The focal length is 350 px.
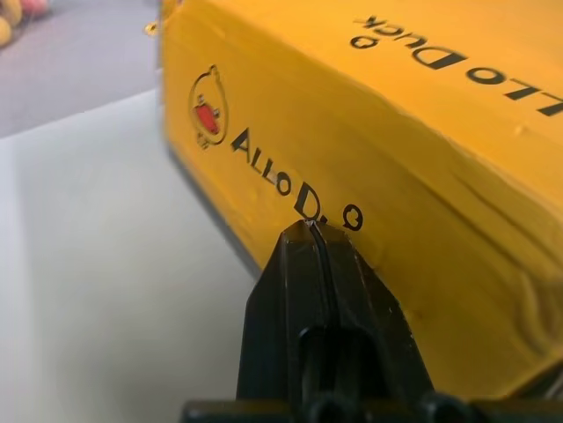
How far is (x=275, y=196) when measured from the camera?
0.376 feet

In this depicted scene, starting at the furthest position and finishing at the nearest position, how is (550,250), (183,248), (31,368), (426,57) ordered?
(183,248), (31,368), (426,57), (550,250)

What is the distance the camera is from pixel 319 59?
0.286 feet

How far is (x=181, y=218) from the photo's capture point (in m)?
0.179

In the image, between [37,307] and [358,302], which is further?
[37,307]

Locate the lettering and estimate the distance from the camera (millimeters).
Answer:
(290,185), 107 millimeters

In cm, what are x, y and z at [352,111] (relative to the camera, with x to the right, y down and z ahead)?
(1.6, -2.4, 8.2)

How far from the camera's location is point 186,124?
0.160m

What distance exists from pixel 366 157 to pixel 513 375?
0.181 feet

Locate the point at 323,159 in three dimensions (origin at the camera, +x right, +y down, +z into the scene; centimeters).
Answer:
(1.1, -1.4, 9.3)

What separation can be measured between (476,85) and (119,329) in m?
0.147

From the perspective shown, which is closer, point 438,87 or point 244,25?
point 438,87

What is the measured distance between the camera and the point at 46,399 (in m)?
0.119

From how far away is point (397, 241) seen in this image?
8.2 centimetres

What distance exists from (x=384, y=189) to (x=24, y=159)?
21.7cm

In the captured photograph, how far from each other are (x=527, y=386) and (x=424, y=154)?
5.1 centimetres

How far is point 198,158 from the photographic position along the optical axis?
0.521ft

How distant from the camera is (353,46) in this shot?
94 mm
